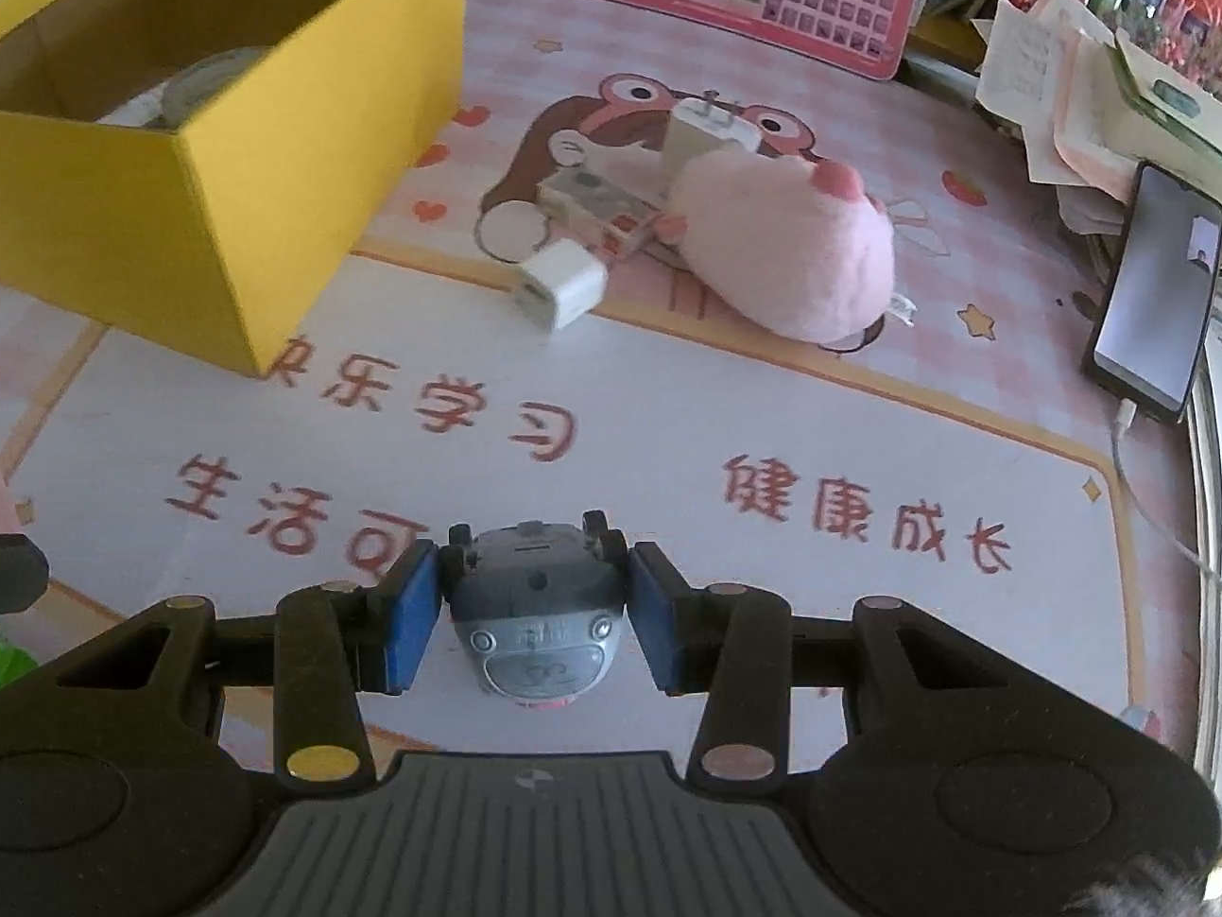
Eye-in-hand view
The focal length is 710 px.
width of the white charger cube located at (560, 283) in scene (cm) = 4
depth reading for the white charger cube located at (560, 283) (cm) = 28
